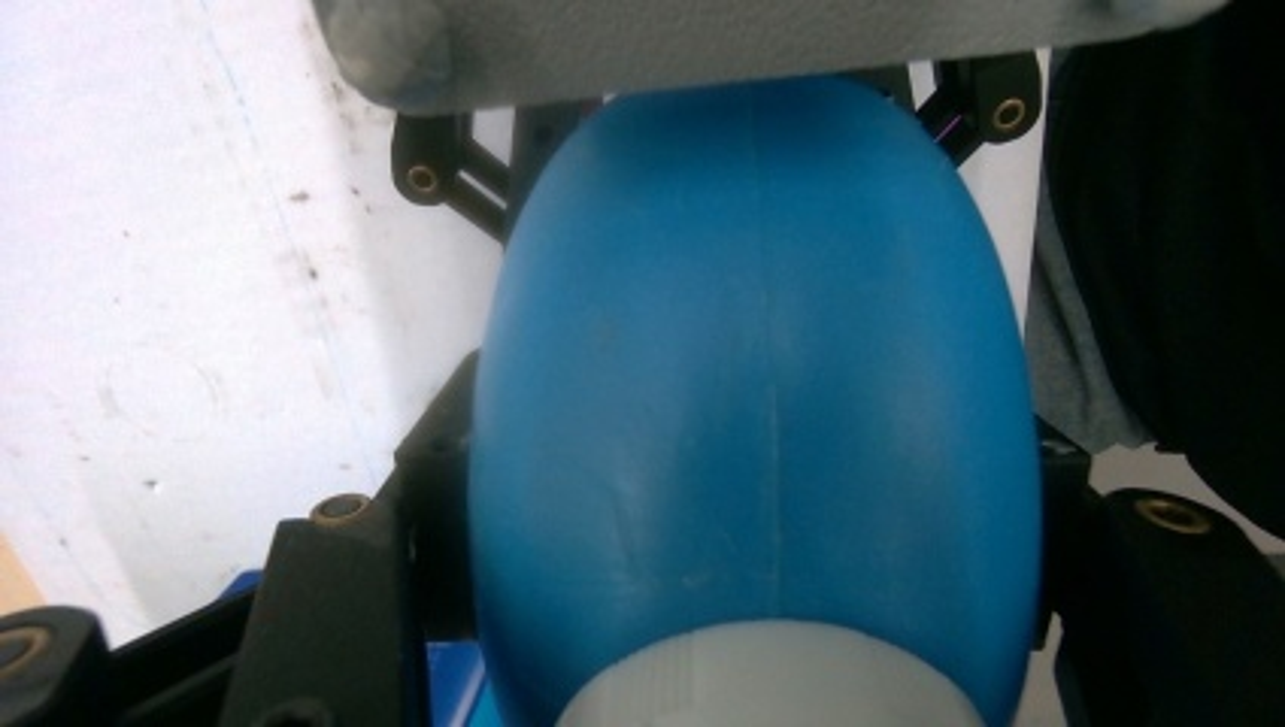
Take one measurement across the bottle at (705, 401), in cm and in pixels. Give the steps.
True span ~ 5.9 cm
Edge pixels: (474, 401), (1028, 401)
Apparent span = 1028 - 474 = 554 px
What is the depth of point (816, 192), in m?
0.068
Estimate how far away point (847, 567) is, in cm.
6.2
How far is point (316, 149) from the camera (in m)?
0.255
